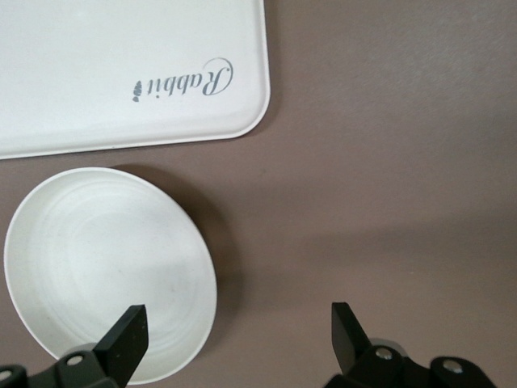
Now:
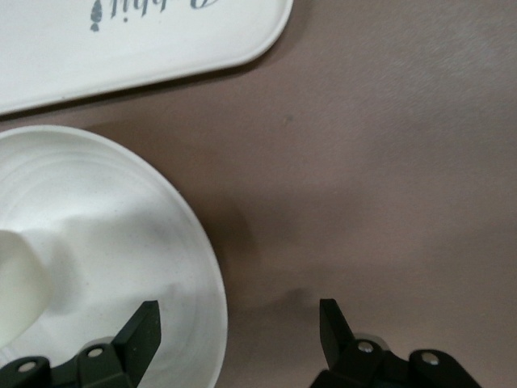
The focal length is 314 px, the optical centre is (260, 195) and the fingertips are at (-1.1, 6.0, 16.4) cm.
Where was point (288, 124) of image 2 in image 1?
[264, 174]
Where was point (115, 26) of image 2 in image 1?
[150, 100]
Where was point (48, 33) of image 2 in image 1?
[102, 99]
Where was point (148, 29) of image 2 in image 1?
[172, 105]
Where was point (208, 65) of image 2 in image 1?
[212, 135]
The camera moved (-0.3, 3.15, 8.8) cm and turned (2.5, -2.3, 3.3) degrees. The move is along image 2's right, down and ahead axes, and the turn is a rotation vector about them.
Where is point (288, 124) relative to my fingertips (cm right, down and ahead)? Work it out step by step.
In image 1: (264, 174)
Lens distortion: small
Corrected for the turn = (264, 174) rotated by (-2.5, 2.3, -3.3) degrees = (276, 187)
Disparity in y = 187 - 124 = 63 px
Pixels from centre = 187 - 195 = -8 px
Depth = (focal length * move down - pixels from centre * move ahead) / disparity = (314 * 3.15 - (-8) * 8.8) / 63 = (989.1 - (-70.4)) / 63 = 1059.5 / 63 = 16.8 cm
Right of the camera = (x - centre x) * depth / focal length = (288 - 260) * 16.8 / 314 = 1.5 cm
Down from the camera = (y - centre y) * depth / focal length = (124 - 195) * 16.8 / 314 = -3.8 cm
From the fingertips = (right, down, depth) - fingertips = (1.5, -3.8, 16.8) - (-1.1, 6.0, 16.4) = (2.6, -9.8, 0.4) cm
Between the fingers? no
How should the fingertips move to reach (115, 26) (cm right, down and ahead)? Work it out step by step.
In image 1: (150, 100)
Lens distortion: small
Corrected for the turn = (150, 100) rotated by (-2.5, 2.3, -3.3) degrees = (160, 122)
Disparity in y = 122 - 26 = 96 px
Pixels from centre = 122 - 195 = -73 px
Depth = (focal length * move down - pixels from centre * move ahead) / disparity = (314 * 3.15 - (-73) * 8.8) / 96 = (989.1 - (-642.4)) / 96 = 1631.5 / 96 = 17.0 cm
Right of the camera ~ -7.9 cm
Down from the camera ~ -9.3 cm
From the fingertips = (right, down, depth) - fingertips = (-7.9, -9.3, 17.0) - (-1.1, 6.0, 16.4) = (-6.8, -15.3, 0.6) cm
Between the fingers? no
